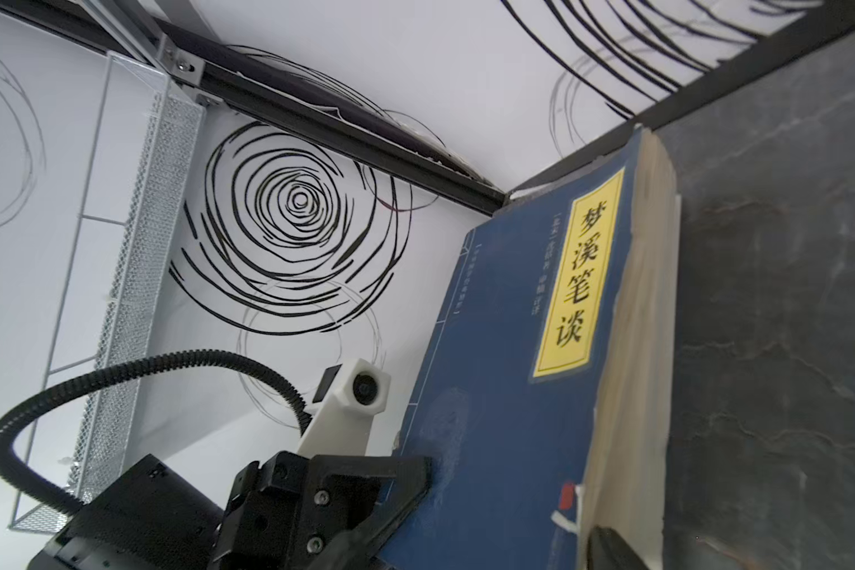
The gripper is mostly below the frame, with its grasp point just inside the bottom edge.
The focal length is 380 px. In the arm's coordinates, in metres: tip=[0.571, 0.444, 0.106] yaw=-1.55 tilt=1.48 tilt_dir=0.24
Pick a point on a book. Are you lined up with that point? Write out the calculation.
Book: at (536, 415)
Where the gripper would land if lowered vertically: (564, 564)
Error right in the image ≈ -0.001 m
Error up in the image ≈ 0.047 m
Image right, in the arm's axes = (cos(yaw), sin(yaw)) = (cos(-1.55), sin(-1.55)) = (0.021, -1.000)
Image up, in the arm's axes = (-sin(yaw), cos(yaw)) = (1.000, 0.021)
Move = error right × image right + error up × image up = -0.001 × (0.021, -1.000) + 0.047 × (1.000, 0.021) = (0.047, 0.002) m
New position = tip + move = (0.571, 0.444) + (0.047, 0.002) = (0.618, 0.446) m
Length of the move = √(0.047² + 0.002²) = 0.047 m
Lined up (within 0.02 m)? 0.047 ≥ 0.02, so no
